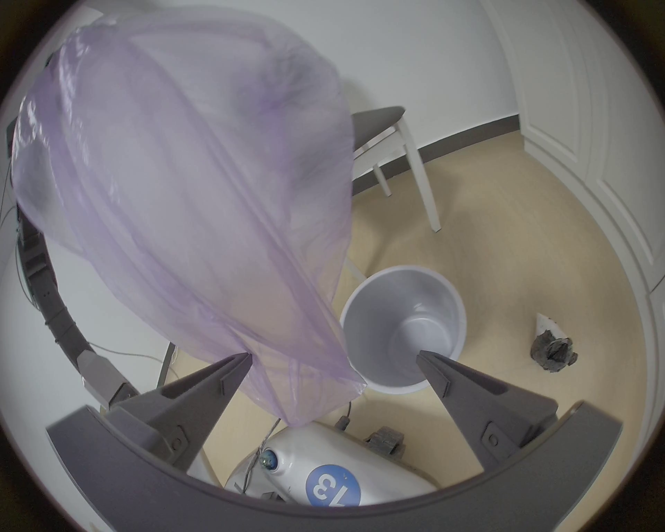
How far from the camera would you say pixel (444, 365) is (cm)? Somewhere near 6.8 cm.
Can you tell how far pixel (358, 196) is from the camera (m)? Maybe 1.039 m.
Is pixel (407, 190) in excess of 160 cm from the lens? no
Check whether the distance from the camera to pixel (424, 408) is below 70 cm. yes
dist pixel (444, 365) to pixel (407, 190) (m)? Looks like 0.902 m.
